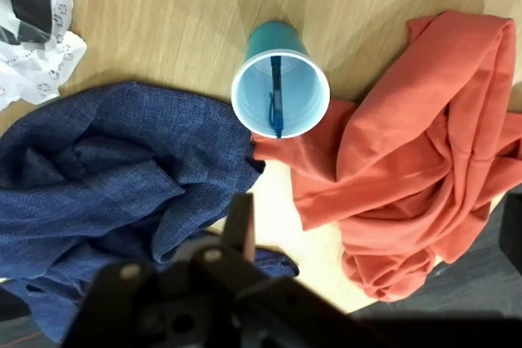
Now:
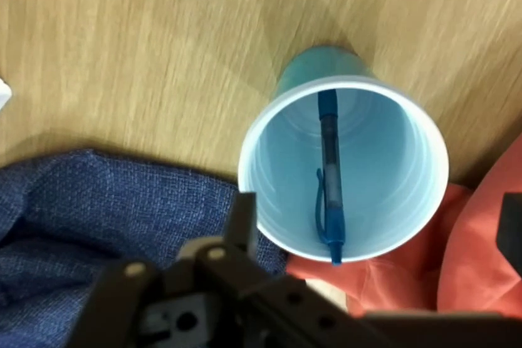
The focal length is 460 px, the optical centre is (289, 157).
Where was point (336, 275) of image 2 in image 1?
[283, 154]
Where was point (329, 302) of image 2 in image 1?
on the gripper
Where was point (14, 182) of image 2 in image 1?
[89, 101]
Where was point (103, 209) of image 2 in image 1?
[141, 117]
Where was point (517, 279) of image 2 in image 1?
[381, 155]
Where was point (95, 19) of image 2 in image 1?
[140, 5]
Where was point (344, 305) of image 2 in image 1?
[287, 177]
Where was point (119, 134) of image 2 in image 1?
[152, 72]
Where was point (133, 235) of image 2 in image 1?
[159, 133]
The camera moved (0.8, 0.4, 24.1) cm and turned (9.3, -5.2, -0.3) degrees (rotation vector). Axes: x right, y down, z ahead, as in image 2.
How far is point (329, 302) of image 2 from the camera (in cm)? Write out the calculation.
Match in image 1: it moves with the camera, so can't triangulate
Depth ≈ 9.1 cm
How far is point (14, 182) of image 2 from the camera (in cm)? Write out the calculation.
Match in image 1: (89, 101)
Lens distortion: small
Corrected for the turn = (89, 101) rotated by (-9.3, 5.2, 0.3) degrees = (138, 176)
Shift in x = 138 − 14 = 124 px
Pixels from centre = 138 − 289 = -151 px
Depth = (focal length × move right − pixels from centre × move ahead) / shift = (460 × 0.8 − (-151) × 24.1) / 124 = (368 − (-3639.1)) / 124 = 4007.1 / 124 = 32.3 cm
